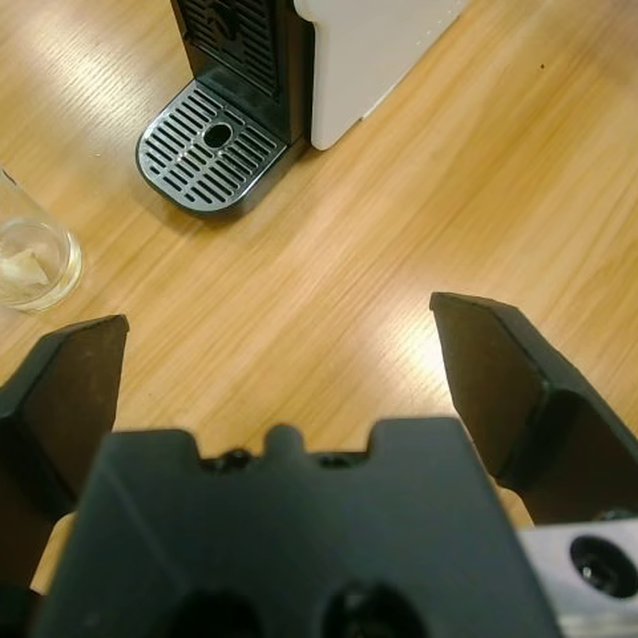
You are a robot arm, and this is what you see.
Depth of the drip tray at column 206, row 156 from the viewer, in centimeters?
About 25.3 centimeters from the camera.
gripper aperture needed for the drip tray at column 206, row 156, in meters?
My estimate is 0.086 meters.
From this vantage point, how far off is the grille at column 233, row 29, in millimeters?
Maybe 200 millimeters.
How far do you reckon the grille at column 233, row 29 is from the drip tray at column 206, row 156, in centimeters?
Somewhere around 7.0 centimeters.
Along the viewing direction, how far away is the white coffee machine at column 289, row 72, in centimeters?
The camera is 20.0 centimeters from the white coffee machine at column 289, row 72.
